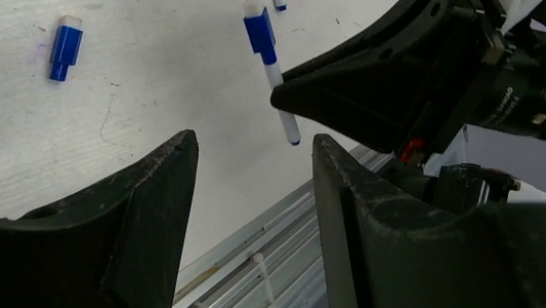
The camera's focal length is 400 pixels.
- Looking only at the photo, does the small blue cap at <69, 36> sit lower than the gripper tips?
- no
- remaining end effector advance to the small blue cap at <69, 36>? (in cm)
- 10.0 cm
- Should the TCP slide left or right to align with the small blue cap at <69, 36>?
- left
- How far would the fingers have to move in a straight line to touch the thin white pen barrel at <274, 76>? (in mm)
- 94 mm
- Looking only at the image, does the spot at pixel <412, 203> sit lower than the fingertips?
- yes
